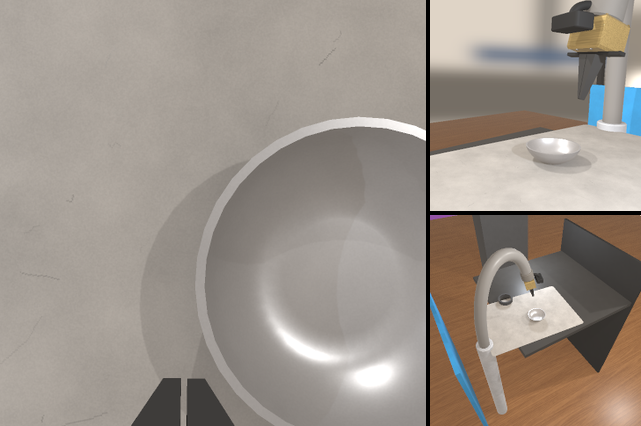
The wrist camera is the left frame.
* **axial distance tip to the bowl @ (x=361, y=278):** 12 centimetres.
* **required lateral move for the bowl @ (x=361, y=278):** Right.
